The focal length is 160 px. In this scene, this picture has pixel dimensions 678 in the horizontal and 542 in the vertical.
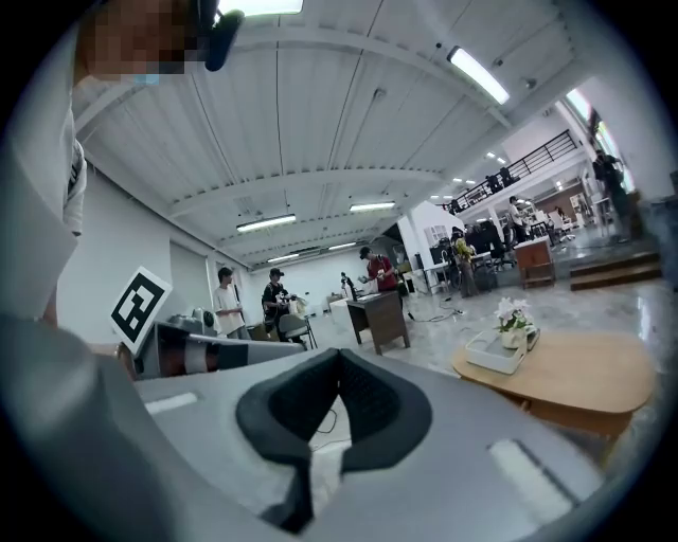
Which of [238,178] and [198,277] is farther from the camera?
[198,277]

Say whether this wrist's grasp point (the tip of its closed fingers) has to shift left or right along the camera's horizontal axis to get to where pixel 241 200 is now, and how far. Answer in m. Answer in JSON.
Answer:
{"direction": "left", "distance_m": 1.787}

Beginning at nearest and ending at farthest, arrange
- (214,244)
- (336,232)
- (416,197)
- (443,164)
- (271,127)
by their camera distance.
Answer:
(271,127) < (443,164) < (214,244) < (416,197) < (336,232)

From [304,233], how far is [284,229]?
2.408 feet

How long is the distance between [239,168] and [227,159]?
0.820ft

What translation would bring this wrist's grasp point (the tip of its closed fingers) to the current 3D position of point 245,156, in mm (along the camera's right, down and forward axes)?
(-1227, -1528, 1535)

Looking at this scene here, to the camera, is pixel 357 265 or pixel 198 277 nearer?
pixel 198 277

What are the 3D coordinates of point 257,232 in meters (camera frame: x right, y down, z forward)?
(-2.153, -0.970, 3.870)

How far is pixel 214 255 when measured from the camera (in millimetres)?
3656

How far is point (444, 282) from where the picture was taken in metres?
4.036

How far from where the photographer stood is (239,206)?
266.6 cm

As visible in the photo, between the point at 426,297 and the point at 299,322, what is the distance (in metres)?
3.373

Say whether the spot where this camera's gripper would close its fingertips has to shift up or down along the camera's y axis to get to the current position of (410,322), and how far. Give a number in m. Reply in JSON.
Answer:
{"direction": "down", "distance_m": 0.913}

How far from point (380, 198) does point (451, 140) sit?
2.161 metres

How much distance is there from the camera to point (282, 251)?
16.279ft

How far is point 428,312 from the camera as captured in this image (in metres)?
2.850

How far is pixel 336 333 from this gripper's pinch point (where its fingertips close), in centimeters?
346.1

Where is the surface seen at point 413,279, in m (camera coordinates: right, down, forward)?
(2.213, 0.323, 4.556)

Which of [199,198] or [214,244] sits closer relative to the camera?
[199,198]

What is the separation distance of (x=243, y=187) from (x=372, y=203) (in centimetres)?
267.8

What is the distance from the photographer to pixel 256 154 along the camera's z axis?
168.9 cm

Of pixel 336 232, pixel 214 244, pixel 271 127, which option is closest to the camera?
pixel 271 127

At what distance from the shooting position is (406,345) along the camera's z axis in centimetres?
186.3

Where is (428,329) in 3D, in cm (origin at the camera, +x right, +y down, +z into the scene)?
(133.3, 91.4, 215.0)

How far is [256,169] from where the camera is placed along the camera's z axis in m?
1.957

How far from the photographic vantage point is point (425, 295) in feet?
13.844

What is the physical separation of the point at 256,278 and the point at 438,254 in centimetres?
566.3
